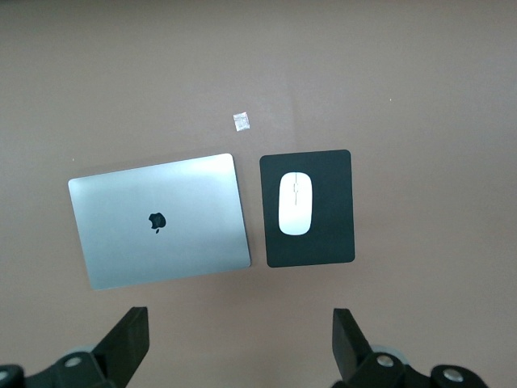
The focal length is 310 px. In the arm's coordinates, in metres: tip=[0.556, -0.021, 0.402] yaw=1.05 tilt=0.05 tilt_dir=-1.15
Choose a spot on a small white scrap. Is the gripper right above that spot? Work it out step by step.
Small white scrap: pixel (241, 120)
Where the gripper would land: (262, 203)
Offset right in the image: about -0.034 m
Offset up in the image: about 0.148 m
Image right, in the arm's axes = (cos(yaw), sin(yaw)) = (cos(1.05), sin(1.05)) = (0.498, 0.867)
Image up, in the arm's axes = (-sin(yaw), cos(yaw)) = (-0.867, 0.498)
Move = offset right * image right + offset up * image up = -0.034 * (0.498, 0.867) + 0.148 * (-0.867, 0.498) = (-0.145, 0.044) m
Goal = tip + move = (0.556, -0.021) + (-0.145, 0.044) = (0.411, 0.023) m
Distance to move = sqrt((-0.145)^2 + 0.044^2) = 0.152 m
Lined up (within 0.02 m)? 0.152 >= 0.02, so no
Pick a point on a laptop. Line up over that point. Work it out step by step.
Laptop: pixel (166, 221)
Where the gripper would land: (262, 203)
Offset right in the image: about -0.173 m
Offset up in the image: about -0.029 m
Image right, in the arm's axes = (cos(yaw), sin(yaw)) = (cos(1.05), sin(1.05)) = (0.498, 0.867)
Image up, in the arm's axes = (-sin(yaw), cos(yaw)) = (-0.867, 0.498)
Move = offset right * image right + offset up * image up = -0.173 * (0.498, 0.867) + (-0.029) * (-0.867, 0.498) = (-0.061, -0.164) m
Goal = tip + move = (0.556, -0.021) + (-0.061, -0.164) = (0.495, -0.185) m
Distance to move = sqrt((-0.061)^2 + (-0.164)^2) = 0.175 m
Lined up before moving (within 0.02 m)? 0.175 >= 0.02, so no
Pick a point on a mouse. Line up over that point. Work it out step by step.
Mouse: pixel (295, 196)
Where the gripper would land: (262, 203)
Offset right in the image: about 0.060 m
Offset up in the image: about 0.012 m
Image right, in the arm's axes = (cos(yaw), sin(yaw)) = (cos(1.05), sin(1.05)) = (0.498, 0.867)
Image up, in the arm's axes = (-sin(yaw), cos(yaw)) = (-0.867, 0.498)
Move = offset right * image right + offset up * image up = 0.060 * (0.498, 0.867) + 0.012 * (-0.867, 0.498) = (0.019, 0.058) m
Goal = tip + move = (0.556, -0.021) + (0.019, 0.058) = (0.575, 0.037) m
Distance to move = sqrt(0.019^2 + 0.058^2) = 0.061 m
Lined up before moving (within 0.02 m)? 0.061 >= 0.02, so no
